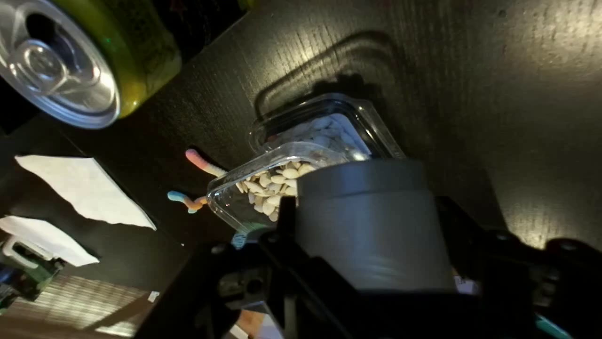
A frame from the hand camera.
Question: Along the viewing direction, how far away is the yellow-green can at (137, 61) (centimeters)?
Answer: It's roughly 12.4 cm from the lens.

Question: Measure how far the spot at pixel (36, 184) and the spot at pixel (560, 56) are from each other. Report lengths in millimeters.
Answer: I'd say 745 mm.

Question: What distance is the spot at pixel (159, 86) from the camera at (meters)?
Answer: That's 0.143 m.

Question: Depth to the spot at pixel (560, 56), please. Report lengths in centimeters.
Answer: Around 20.1 cm.

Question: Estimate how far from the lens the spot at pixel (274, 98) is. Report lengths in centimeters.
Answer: 29.0 cm, roughly.

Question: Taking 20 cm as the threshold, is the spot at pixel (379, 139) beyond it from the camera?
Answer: yes

